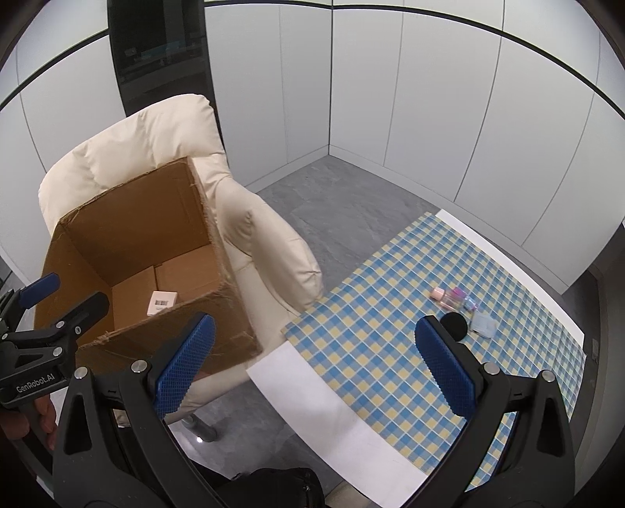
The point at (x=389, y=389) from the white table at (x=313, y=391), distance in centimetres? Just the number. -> 11
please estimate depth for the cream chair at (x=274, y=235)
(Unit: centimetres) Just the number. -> 40
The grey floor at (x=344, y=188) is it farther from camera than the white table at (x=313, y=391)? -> Yep.
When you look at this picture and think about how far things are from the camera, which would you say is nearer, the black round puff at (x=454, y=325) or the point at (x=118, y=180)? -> black round puff at (x=454, y=325)
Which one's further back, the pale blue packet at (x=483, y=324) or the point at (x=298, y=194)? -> point at (x=298, y=194)
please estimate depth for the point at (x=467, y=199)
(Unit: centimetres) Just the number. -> 106
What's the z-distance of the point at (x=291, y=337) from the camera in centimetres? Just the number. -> 35
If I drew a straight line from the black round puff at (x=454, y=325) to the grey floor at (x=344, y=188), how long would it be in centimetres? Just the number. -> 116
